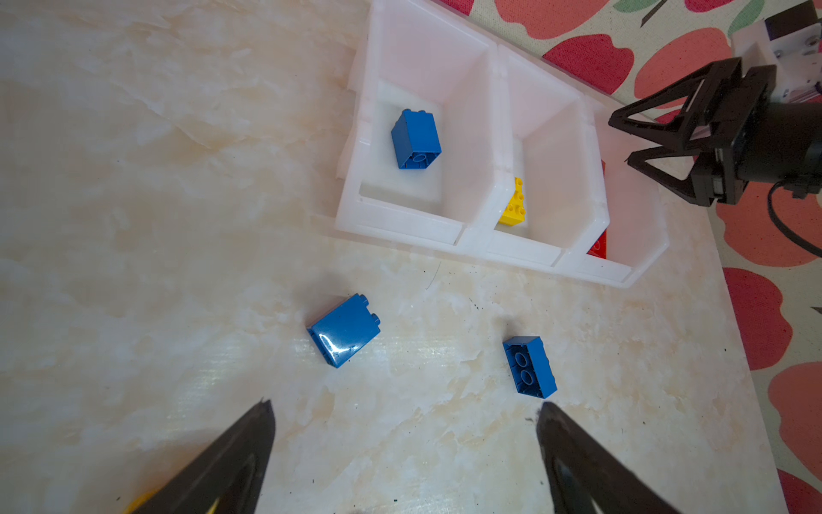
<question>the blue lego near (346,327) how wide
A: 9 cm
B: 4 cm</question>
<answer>B</answer>
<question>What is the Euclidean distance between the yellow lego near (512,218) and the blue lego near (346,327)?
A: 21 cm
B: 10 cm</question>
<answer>A</answer>
